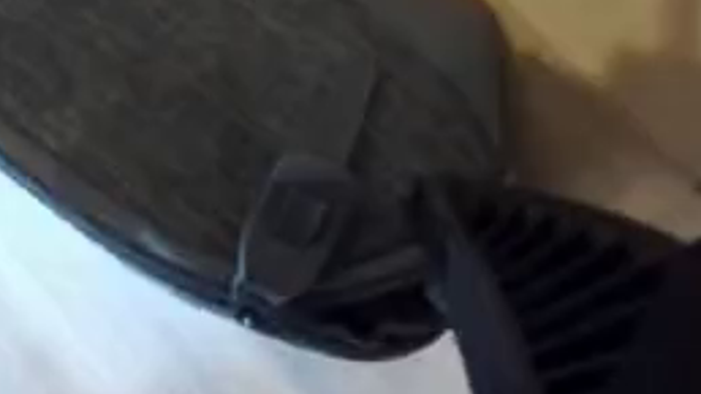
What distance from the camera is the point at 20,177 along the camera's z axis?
0.714ft

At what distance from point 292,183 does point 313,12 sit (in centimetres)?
4.9

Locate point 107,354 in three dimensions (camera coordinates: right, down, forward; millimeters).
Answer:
(-103, 67, 416)

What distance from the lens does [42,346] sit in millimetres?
449

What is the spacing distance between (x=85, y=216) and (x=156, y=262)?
19mm

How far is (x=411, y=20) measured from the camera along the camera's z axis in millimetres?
236

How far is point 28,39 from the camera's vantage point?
23.2cm

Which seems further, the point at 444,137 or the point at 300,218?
the point at 444,137

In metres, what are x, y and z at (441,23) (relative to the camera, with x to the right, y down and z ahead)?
(0.021, -0.041, 0.238)

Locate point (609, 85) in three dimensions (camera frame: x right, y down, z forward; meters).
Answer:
(0.058, -0.026, 0.240)

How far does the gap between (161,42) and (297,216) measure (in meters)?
0.058

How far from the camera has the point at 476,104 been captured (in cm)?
23.0

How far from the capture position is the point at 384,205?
0.216 m

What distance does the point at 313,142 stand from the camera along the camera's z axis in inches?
8.52

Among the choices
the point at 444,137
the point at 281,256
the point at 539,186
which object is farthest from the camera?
the point at 539,186

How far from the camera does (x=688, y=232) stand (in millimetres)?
243

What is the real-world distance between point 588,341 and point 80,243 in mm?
290

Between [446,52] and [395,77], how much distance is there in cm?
1.5

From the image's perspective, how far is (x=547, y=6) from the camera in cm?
24.1

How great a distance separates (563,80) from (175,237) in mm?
102

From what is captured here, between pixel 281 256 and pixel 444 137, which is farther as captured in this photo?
pixel 444 137

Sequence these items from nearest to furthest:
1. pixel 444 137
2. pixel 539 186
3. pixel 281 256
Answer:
pixel 281 256 < pixel 444 137 < pixel 539 186
